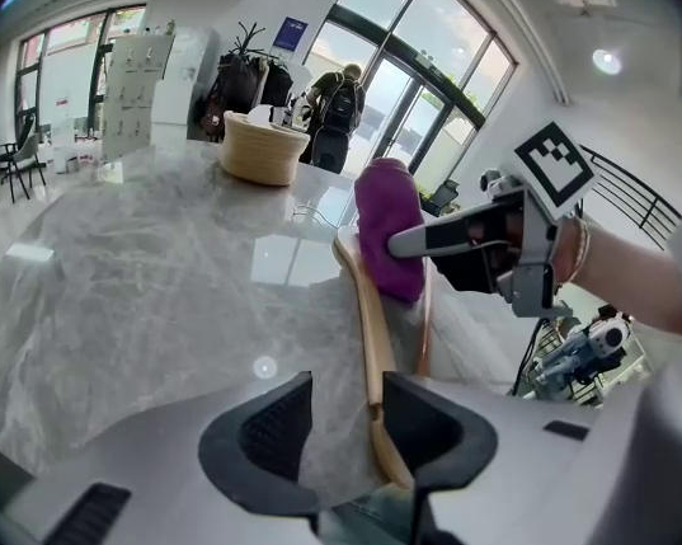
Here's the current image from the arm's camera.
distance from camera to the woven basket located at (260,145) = 23.7 centimeters
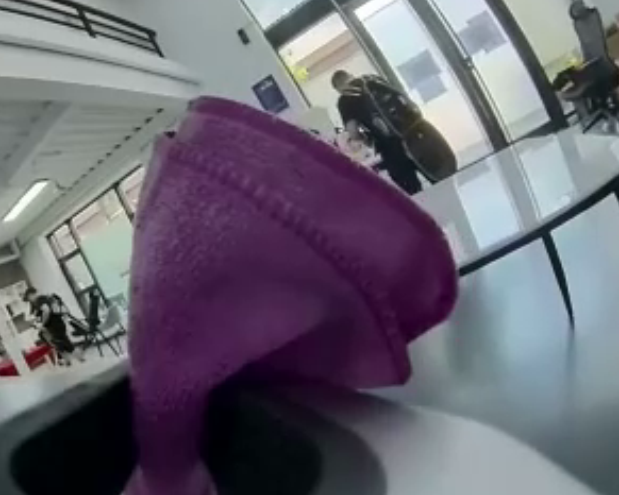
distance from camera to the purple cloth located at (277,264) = 7.9 centimeters
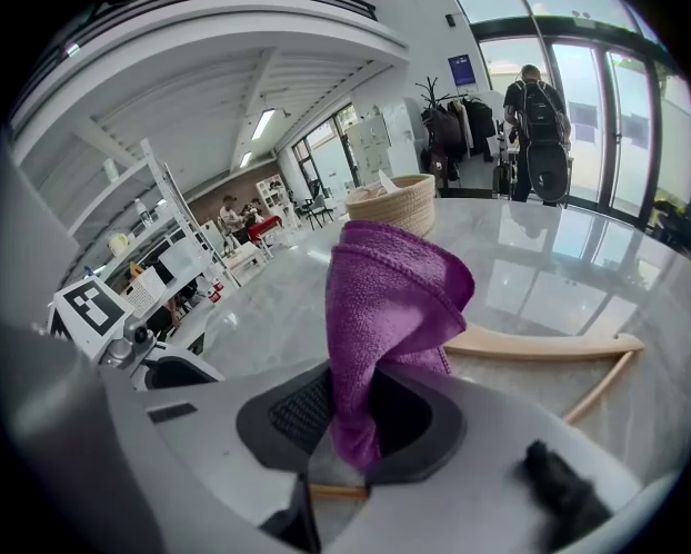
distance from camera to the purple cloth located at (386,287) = 8.4 centimeters
